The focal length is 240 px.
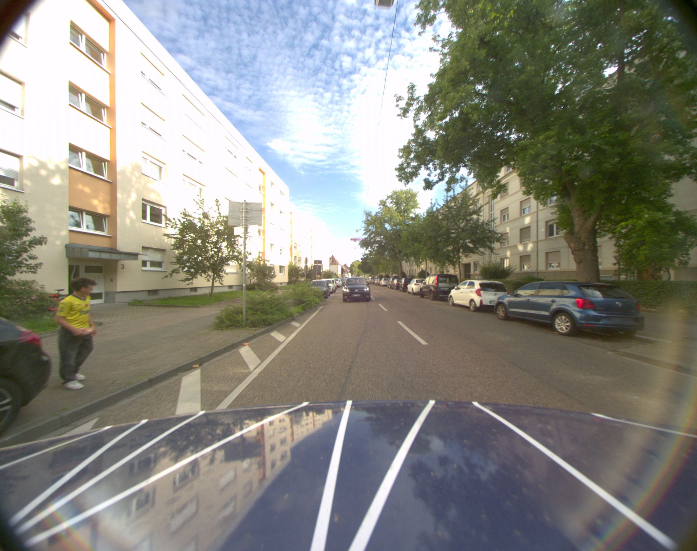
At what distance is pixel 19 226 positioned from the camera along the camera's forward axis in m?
7.22

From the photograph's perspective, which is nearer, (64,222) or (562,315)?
(562,315)

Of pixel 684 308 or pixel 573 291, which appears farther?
pixel 684 308

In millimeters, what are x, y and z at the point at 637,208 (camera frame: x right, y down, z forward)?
(10346, -2483, 8791)

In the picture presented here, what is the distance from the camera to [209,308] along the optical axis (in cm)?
1302

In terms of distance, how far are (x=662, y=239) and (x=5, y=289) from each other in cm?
2207

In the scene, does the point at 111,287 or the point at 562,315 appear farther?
the point at 111,287

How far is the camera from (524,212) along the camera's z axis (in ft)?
88.0

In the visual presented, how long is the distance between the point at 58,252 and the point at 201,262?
5322mm

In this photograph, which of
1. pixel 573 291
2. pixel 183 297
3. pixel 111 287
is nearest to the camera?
pixel 573 291

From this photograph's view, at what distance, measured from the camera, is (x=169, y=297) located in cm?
1588

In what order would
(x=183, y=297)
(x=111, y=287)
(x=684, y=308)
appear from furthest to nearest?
(x=183, y=297), (x=111, y=287), (x=684, y=308)

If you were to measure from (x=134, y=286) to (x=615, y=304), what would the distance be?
64.6 ft

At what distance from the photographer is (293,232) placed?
1969 inches

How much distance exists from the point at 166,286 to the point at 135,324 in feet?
26.4

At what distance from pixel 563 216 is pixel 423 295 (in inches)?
371

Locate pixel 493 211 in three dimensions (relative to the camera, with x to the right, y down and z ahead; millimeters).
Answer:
(19402, -8925, 32989)

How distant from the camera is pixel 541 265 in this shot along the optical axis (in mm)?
24000

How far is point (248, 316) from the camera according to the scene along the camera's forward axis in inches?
320

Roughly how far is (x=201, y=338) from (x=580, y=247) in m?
15.0

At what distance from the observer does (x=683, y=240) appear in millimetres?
9277

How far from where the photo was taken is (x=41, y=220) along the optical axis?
379 inches

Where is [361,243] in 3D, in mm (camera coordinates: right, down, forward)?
(2287, -7062, 49505)
